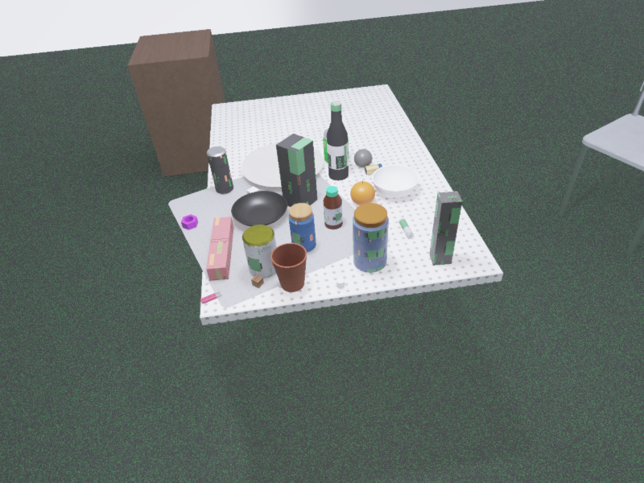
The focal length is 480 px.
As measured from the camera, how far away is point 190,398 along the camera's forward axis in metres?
1.867

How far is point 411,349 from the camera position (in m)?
1.980

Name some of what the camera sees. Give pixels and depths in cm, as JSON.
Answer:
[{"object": "box", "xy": [445, 227], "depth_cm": 105.6}, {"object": "cup", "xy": [290, 258], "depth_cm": 110.3}, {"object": "can", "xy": [259, 249], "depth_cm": 106.7}]

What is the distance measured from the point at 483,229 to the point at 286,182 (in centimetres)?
155.9

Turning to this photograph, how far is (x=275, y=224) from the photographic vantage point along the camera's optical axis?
1279 millimetres

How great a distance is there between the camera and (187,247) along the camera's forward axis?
8.326 ft

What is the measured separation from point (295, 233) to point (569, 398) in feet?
4.328

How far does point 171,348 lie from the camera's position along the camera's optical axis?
204.8cm

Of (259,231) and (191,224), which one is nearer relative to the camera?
(259,231)

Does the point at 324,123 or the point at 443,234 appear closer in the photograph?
the point at 443,234

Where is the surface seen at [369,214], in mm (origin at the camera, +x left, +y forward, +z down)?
(-105, 1047, -59)

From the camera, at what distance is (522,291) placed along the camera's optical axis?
7.176ft

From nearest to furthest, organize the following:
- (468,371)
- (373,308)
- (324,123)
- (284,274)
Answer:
(284,274) < (324,123) < (468,371) < (373,308)

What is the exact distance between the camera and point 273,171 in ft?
4.811

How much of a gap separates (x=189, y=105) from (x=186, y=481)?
6.570 ft

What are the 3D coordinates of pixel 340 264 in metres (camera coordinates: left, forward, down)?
(-0.044, 1.154, 0.055)

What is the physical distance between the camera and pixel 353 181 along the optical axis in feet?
4.633

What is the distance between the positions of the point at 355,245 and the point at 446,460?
3.220 feet
